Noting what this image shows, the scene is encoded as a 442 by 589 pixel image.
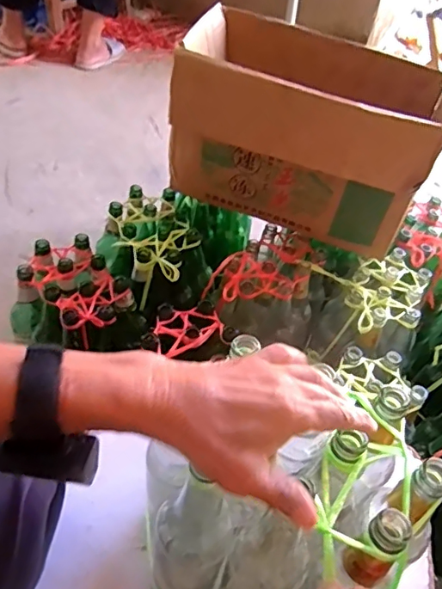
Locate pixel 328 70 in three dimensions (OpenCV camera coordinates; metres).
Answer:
(0.209, -0.432, 0.990)

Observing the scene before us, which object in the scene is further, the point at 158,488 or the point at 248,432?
the point at 158,488

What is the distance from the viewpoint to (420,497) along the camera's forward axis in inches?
14.74

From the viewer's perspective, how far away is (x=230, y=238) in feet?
3.562

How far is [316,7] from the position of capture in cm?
184.5

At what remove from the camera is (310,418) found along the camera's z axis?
320 mm

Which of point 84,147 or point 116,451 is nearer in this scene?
point 116,451

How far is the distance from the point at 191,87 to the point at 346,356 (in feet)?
1.586

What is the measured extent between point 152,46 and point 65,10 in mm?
335

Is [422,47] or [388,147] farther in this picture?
[422,47]

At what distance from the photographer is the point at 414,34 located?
232.0 cm

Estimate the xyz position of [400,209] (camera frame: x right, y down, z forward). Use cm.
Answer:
(29.9, -14.1, 84.1)

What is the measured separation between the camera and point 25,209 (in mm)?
1321

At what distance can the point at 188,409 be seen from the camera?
0.301 meters

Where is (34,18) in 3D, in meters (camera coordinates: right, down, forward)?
(-0.691, -1.026, 1.968)

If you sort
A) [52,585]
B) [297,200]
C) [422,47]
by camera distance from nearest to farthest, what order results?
[52,585] → [297,200] → [422,47]

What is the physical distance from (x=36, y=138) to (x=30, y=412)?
4.582 feet

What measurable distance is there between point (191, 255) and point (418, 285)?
0.424 metres

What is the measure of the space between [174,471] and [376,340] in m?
0.525

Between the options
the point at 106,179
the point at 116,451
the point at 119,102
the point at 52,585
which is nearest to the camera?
the point at 52,585

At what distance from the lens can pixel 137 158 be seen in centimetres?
150.1

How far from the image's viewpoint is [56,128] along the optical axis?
158.3 cm

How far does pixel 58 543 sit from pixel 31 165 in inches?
45.29
